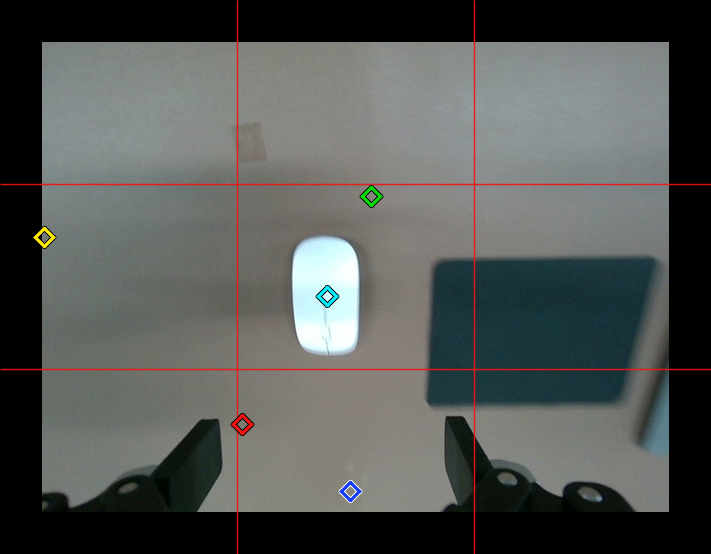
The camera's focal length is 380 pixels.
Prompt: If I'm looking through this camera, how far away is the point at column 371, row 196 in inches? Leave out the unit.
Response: 12.8

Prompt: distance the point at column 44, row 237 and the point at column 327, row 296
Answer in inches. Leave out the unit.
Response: 10.2

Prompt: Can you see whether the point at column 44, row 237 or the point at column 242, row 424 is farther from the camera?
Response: point at column 242, row 424

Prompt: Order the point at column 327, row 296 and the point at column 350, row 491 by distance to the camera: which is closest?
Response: point at column 327, row 296

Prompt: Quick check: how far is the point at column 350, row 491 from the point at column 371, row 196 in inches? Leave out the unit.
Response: 13.3

